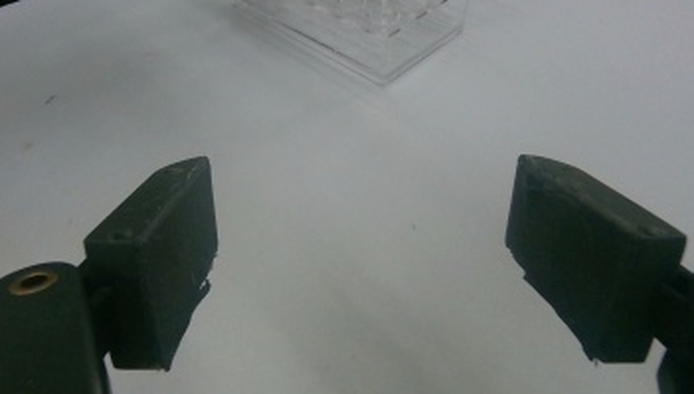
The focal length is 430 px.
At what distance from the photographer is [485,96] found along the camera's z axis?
24.7cm

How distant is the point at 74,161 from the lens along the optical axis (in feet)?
0.737

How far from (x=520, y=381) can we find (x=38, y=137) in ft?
0.884

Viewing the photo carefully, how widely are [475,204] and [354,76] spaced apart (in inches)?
4.48

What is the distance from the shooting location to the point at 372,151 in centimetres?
22.2

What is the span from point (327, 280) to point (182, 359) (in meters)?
0.062

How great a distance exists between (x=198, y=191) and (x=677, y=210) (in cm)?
20.5

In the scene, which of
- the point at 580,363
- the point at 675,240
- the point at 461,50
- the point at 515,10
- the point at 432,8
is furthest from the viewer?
the point at 515,10

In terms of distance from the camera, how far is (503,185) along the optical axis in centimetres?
20.6

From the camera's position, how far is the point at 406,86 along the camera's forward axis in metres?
0.254

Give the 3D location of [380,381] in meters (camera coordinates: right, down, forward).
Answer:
(0.012, 0.065, 0.153)

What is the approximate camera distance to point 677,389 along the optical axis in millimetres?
67

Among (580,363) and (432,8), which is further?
(432,8)

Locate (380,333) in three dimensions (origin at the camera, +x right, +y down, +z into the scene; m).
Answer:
(0.012, 0.051, 0.164)

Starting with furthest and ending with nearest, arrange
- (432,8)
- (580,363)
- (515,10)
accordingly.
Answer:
(515,10) → (432,8) → (580,363)

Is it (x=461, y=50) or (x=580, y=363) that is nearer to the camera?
(x=580, y=363)

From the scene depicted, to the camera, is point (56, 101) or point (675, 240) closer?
point (675, 240)

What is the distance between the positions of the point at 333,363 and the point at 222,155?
0.400ft

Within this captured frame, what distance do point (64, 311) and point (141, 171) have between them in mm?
175

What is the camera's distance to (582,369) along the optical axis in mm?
154

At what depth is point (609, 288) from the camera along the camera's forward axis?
0.074 meters

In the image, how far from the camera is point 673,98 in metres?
0.240

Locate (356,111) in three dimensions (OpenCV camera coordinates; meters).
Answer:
(0.005, -0.048, 0.242)
